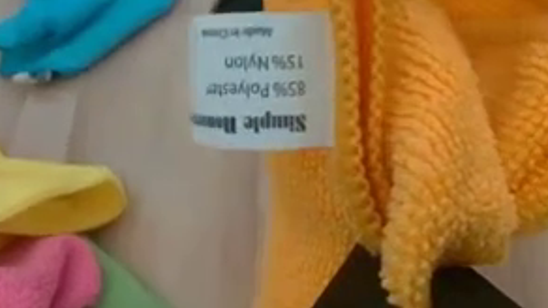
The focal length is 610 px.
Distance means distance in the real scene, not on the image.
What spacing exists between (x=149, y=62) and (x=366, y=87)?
374 mm

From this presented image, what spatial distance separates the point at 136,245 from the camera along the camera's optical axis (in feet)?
1.20

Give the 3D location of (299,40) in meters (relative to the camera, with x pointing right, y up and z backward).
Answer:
(0.004, 0.017, -0.092)

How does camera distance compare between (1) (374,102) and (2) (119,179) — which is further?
(2) (119,179)

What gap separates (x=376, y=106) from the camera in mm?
90

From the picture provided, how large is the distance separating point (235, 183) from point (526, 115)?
0.28 metres

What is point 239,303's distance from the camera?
1.061ft

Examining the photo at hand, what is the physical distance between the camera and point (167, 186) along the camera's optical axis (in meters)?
0.38

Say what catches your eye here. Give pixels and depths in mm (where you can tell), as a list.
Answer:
- hanging orange towel [481, 119]
- white label [261, 81]: 94 mm

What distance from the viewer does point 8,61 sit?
0.48m

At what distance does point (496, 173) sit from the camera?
9.1 cm

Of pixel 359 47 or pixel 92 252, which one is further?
pixel 92 252

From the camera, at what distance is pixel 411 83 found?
9.0 centimetres

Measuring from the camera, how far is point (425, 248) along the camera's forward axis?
82mm

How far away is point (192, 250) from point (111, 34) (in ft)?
0.63

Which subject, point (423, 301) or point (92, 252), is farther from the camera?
point (92, 252)

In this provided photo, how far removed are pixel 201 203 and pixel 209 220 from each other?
0.01 meters

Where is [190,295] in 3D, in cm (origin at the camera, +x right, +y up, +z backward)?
(-4.4, -7.6, -33.6)
